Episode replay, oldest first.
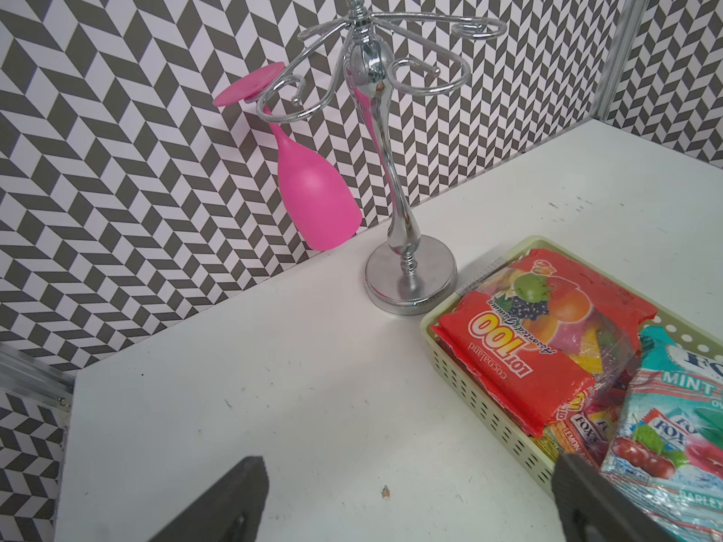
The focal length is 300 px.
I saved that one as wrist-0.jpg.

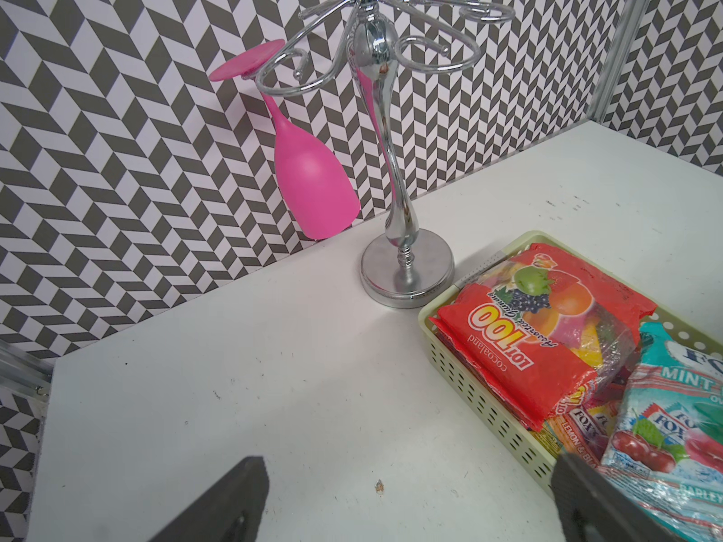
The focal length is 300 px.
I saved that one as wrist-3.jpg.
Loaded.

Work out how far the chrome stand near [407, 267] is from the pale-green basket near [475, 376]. Roughly 208 millimetres.
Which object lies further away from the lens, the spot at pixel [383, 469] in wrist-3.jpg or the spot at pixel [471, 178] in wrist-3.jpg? The spot at pixel [471, 178] in wrist-3.jpg.
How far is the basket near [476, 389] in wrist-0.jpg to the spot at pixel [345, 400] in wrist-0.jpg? Roughly 168 millimetres.
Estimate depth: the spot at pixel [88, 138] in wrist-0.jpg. Roughly 373 millimetres.
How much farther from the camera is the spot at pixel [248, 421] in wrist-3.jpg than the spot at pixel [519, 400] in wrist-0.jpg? 130 millimetres.
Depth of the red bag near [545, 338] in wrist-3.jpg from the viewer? Roughly 253 millimetres.
